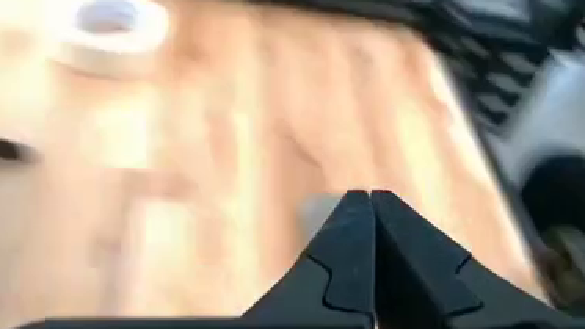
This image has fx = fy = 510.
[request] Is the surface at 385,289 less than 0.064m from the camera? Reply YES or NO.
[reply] NO
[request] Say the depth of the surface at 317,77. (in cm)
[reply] 60.3cm
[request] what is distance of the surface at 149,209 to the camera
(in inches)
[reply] 16.9in
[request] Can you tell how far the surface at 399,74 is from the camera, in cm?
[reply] 65.0cm
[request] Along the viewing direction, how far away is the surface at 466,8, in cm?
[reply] 77.1cm
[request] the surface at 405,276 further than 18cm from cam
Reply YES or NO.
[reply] NO
